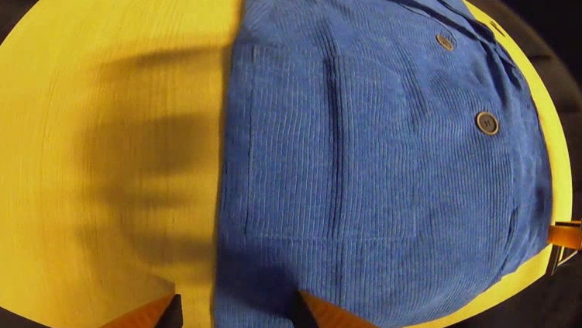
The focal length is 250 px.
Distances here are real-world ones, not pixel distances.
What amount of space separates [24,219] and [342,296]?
0.272 metres

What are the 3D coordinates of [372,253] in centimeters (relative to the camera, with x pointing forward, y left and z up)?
(14.7, -5.6, -6.2)

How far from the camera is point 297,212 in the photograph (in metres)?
0.144

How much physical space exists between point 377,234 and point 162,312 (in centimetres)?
13.8

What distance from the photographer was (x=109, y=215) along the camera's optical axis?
0.427 ft

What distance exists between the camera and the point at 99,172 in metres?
0.133

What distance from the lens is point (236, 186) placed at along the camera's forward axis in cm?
14.2

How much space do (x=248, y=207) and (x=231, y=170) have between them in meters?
0.027

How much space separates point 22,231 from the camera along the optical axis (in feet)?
0.369

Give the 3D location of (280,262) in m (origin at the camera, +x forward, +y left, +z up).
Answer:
(0.138, 0.005, -0.067)

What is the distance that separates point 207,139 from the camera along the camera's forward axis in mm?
147

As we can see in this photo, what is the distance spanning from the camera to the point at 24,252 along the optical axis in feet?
0.359

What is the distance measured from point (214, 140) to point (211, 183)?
0.099 ft

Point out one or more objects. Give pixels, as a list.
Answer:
- blue corduroy shirt (374, 159)
- round yellow table (80, 159)

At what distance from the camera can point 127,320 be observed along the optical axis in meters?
0.071
